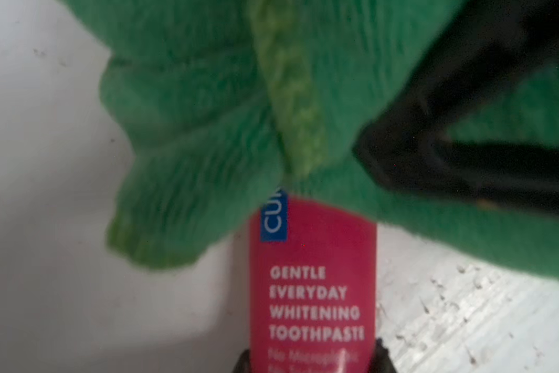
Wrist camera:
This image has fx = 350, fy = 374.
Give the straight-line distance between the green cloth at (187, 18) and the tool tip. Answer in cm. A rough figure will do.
8
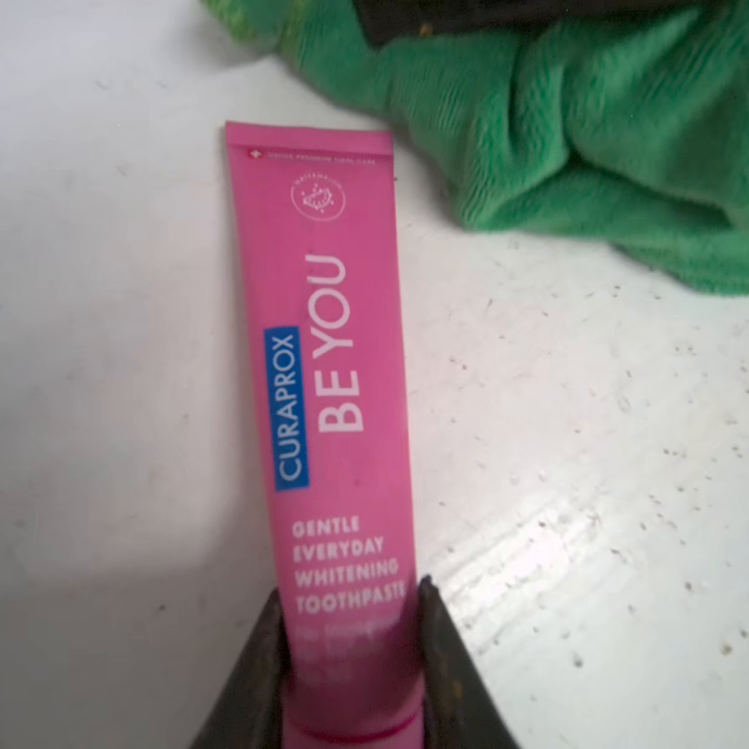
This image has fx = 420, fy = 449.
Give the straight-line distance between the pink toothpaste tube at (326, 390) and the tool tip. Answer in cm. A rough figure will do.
5
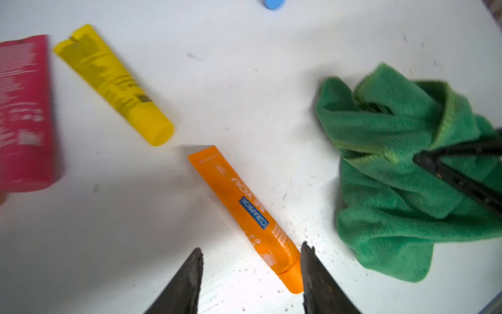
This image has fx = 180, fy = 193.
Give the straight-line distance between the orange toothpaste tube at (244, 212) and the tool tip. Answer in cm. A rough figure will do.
6
